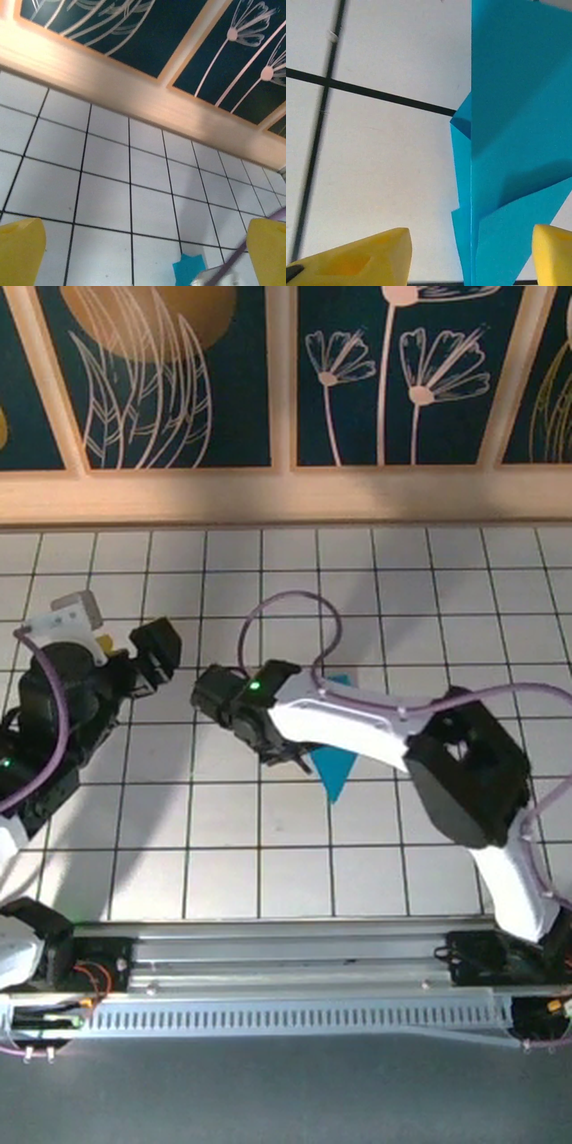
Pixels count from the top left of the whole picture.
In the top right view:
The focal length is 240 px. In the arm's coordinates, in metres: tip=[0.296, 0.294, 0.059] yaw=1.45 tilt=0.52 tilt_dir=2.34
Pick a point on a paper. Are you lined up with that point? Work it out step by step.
Paper: pixel (527, 123)
Going straight down, the gripper lands at: (441, 205)
Error right in the image ≈ 0.048 m
Error up in the image ≈ 0.046 m
Image right, in the arm's axes = (cos(yaw), sin(yaw)) = (cos(1.45), sin(1.45)) = (0.121, 0.993)
Image up, in the arm's axes = (-sin(yaw), cos(yaw)) = (-0.993, 0.121)
Move = error right × image right + error up × image up = 0.048 × (0.121, 0.993) + 0.046 × (-0.993, 0.121) = (-0.040, 0.053) m
Target = tip + move = (0.296, 0.294) + (-0.040, 0.053) = (0.256, 0.347) m
Length of the move = √((-0.040)² + 0.053²) = 0.066 m
Lined up (within 0.02 m)? 0.066 ≥ 0.02, so no
